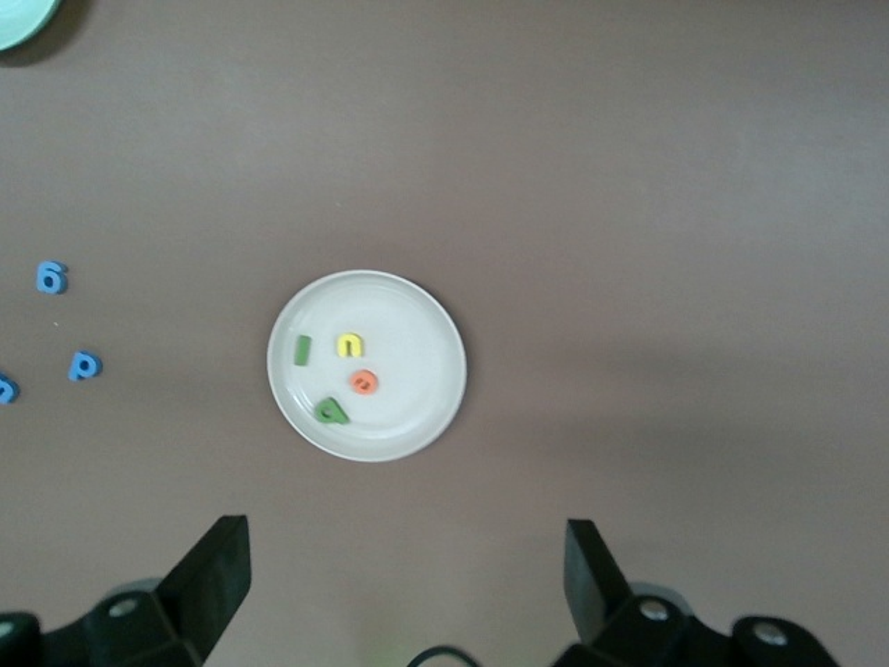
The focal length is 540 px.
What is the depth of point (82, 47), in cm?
50.3
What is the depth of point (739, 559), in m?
0.601
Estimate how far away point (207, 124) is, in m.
0.515
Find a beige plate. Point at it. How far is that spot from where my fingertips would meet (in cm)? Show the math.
Where the fingertips would meet: at (412, 531), depth: about 16.4 cm
Beige plate: at (417, 348), depth: about 55.5 cm
Ahead = object depth - fingertip depth = 55.5 - 16.4 = 39.1 cm
Right of the fingertips: about -2.1 cm
Down from the fingertips: about -4.7 cm
Distance = sqrt(ahead^2 + right^2 + down^2) = sqrt(39.1^2 + (-2.1)^2 + (-4.7)^2) = 39.4 cm
